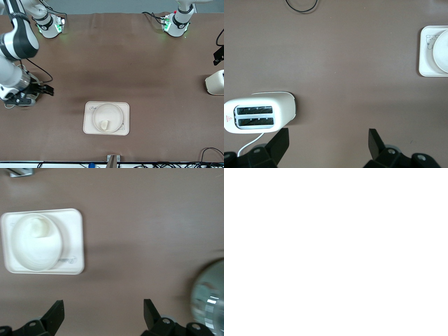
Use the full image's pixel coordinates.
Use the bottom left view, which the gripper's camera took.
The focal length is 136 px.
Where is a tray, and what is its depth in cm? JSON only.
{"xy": [75, 243], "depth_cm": 45.3}
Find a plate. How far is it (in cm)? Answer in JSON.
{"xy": [35, 246], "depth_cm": 47.9}
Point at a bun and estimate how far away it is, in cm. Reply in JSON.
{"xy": [36, 228], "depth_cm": 44.3}
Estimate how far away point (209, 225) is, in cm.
38.4
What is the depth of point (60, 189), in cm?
44.3
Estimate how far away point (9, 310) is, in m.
0.534
